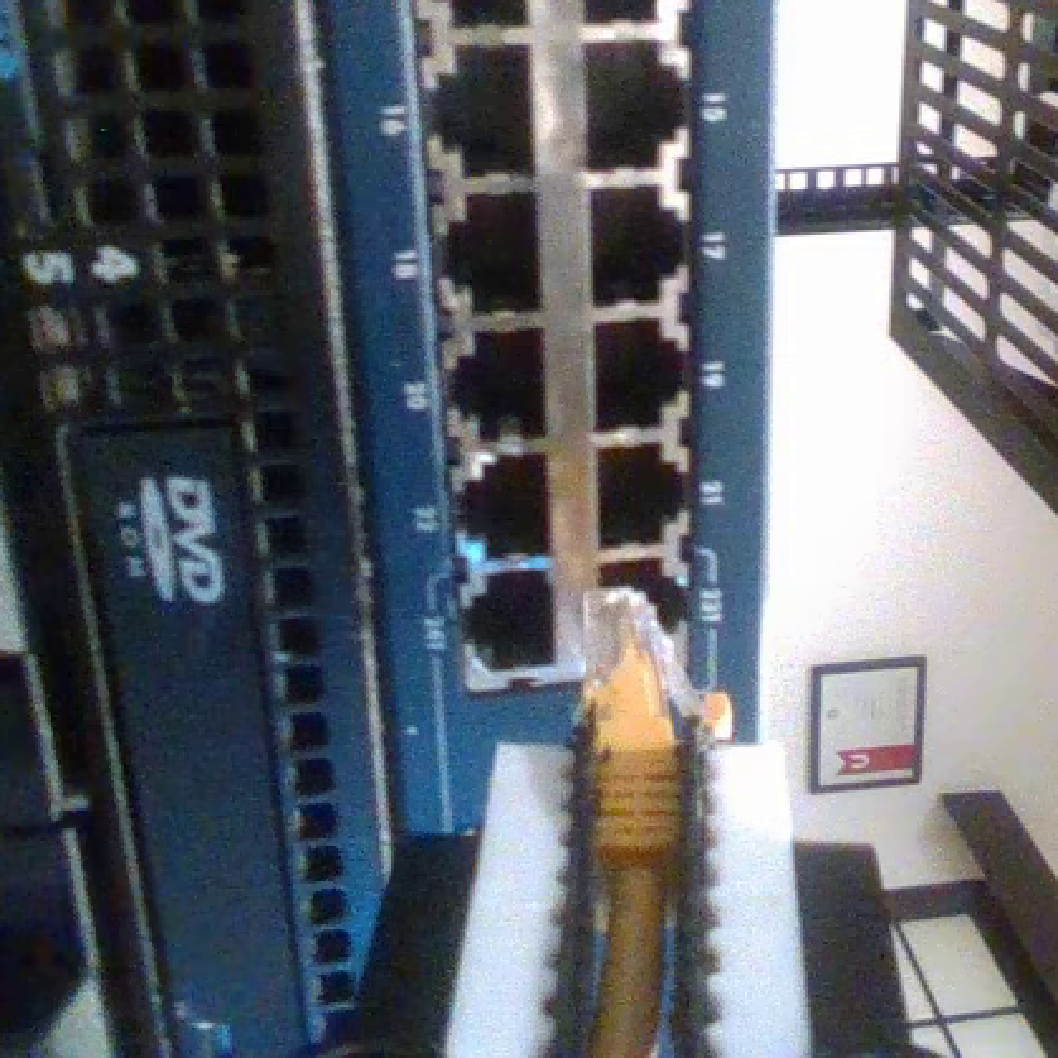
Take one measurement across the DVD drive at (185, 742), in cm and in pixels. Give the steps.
Physical span ≈ 1.5 cm
Opposite edges: (122, 751), (272, 730)
Span in pixels = √((272 − 122)² + (751 − 730)²) = 151 px
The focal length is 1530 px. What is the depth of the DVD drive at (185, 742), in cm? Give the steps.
Distance = focal length × physical span ÷ span in pixels = 1530 × 1.5 ÷ 151 = 15.2 cm
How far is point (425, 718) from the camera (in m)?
0.176
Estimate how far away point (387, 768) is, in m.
0.177
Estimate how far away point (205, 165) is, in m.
0.137
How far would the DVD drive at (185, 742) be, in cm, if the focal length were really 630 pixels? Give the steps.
Distance = focal length × physical span ÷ span in pixels = 630 × 1.5 ÷ 151 = 6.3 cm
